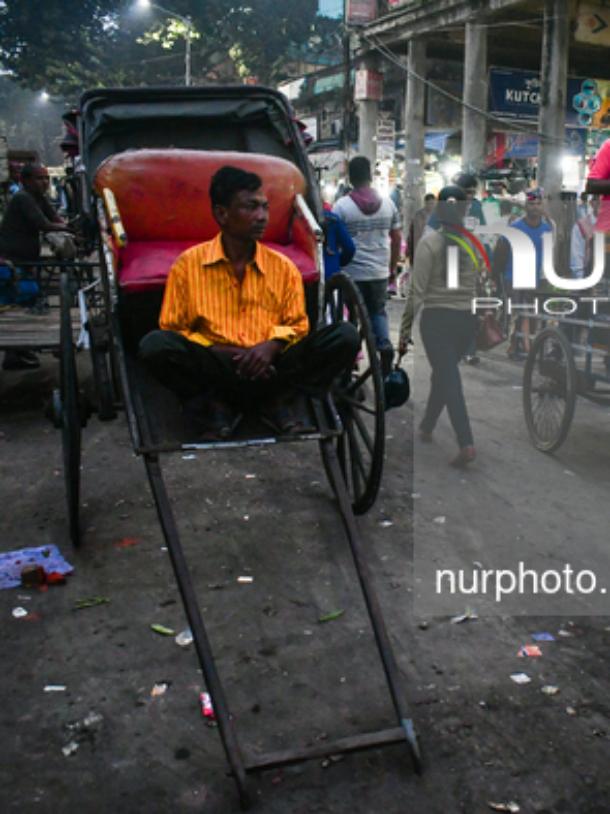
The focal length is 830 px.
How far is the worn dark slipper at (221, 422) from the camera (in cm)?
359.8
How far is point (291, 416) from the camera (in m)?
3.716
